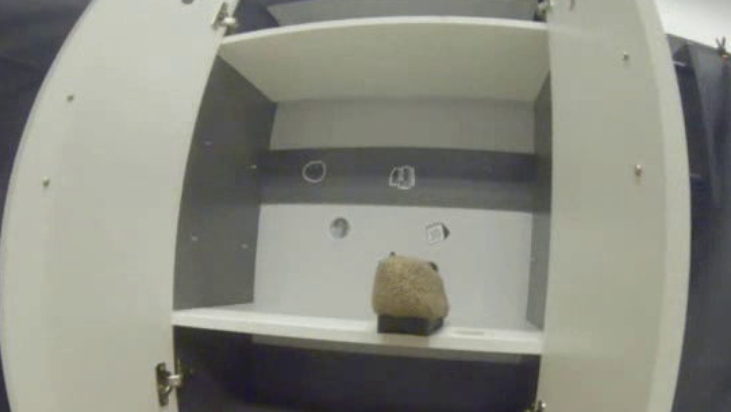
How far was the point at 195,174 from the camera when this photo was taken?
587mm

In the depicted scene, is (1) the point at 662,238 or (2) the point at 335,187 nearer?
(1) the point at 662,238

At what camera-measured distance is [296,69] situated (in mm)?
695

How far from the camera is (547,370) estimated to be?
34.8 cm

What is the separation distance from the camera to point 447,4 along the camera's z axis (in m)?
0.680

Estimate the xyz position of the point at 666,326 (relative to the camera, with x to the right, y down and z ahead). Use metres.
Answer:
(0.141, 0.056, 0.159)

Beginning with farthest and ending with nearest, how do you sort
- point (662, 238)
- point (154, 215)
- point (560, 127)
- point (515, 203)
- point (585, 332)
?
point (515, 203) → point (154, 215) → point (560, 127) → point (585, 332) → point (662, 238)

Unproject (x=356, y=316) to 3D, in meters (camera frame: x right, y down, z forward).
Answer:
(-0.018, 0.213, 0.718)

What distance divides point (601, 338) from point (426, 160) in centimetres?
55.5

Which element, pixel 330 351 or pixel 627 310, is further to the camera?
pixel 330 351

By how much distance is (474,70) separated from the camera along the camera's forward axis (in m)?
0.649

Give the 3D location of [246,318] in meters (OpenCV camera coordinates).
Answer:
(-0.142, 0.141, 0.478)

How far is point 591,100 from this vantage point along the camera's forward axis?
311mm

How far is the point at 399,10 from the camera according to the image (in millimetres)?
717

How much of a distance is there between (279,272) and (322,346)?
7.14 inches

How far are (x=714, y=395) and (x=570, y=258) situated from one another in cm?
92.5

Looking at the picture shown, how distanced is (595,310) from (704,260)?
0.874 metres

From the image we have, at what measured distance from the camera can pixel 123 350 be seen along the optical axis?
0.404m

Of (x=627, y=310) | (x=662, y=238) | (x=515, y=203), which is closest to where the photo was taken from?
(x=662, y=238)

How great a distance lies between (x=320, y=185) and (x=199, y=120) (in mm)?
281

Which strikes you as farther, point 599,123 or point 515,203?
point 515,203

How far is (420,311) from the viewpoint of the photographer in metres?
0.393

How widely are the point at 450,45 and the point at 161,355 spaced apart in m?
0.603
